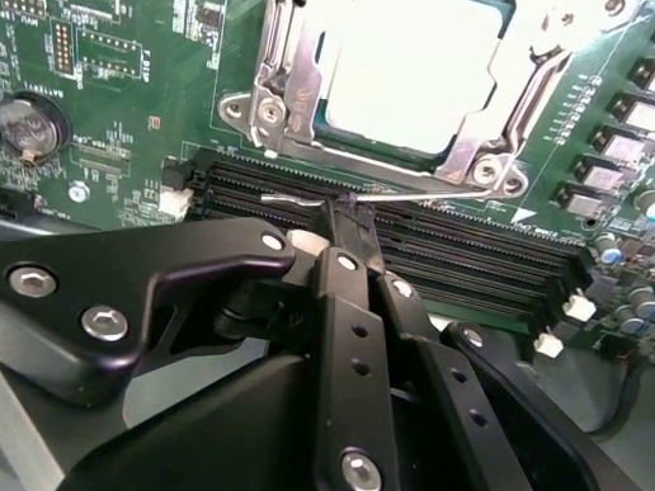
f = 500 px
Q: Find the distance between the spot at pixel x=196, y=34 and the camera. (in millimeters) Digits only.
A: 147
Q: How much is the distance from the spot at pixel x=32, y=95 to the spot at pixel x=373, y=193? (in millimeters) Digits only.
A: 117
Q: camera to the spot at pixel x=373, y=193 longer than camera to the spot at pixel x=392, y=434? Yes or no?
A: Yes.
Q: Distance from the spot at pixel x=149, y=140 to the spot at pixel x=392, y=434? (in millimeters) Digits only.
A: 135
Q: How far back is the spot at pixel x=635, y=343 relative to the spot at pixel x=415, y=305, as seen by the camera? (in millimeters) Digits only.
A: 86
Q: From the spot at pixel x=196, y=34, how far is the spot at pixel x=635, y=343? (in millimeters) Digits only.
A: 203
